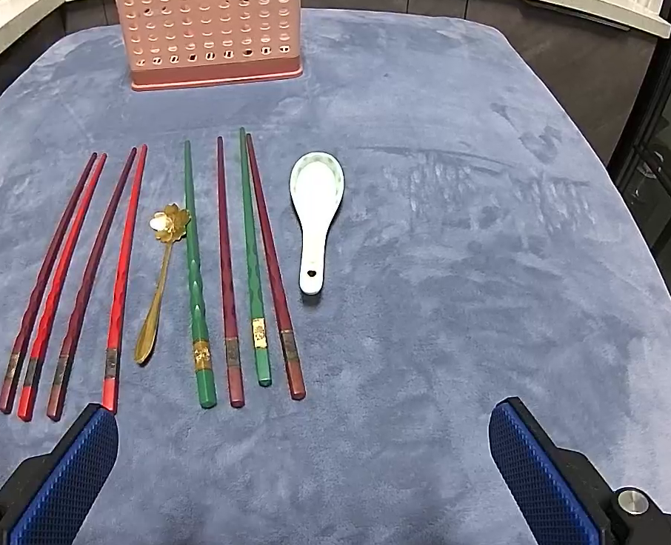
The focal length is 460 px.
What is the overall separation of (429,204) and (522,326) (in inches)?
4.56

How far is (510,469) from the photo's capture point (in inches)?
3.95

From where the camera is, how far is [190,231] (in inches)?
11.78

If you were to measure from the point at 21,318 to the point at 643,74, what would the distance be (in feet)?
4.12

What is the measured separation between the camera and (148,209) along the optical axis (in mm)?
318

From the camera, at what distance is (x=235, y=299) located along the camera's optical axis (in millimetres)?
271

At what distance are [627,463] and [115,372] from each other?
0.30 metres

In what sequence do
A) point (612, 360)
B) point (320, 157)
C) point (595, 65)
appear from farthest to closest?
point (595, 65)
point (320, 157)
point (612, 360)

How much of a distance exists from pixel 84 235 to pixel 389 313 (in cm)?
22.3

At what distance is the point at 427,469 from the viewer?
211mm

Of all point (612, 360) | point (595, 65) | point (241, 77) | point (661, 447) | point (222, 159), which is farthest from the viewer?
point (595, 65)

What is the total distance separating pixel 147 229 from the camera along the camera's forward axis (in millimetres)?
305

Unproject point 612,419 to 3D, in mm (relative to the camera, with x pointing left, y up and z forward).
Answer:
(-167, -86, 227)

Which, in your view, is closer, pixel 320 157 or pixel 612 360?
pixel 612 360

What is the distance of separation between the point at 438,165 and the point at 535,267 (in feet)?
0.39

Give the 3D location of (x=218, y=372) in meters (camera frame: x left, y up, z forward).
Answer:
(0.063, -0.054, 0.241)

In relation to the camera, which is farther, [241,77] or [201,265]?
[241,77]

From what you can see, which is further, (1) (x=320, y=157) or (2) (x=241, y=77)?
(2) (x=241, y=77)

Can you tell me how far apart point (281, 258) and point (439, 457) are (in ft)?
0.51

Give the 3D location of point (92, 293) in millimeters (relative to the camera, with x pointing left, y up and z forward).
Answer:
(157, -13, 268)

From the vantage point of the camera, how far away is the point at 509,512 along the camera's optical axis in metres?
0.20

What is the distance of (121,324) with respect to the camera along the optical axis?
254mm

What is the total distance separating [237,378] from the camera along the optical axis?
9.16 inches
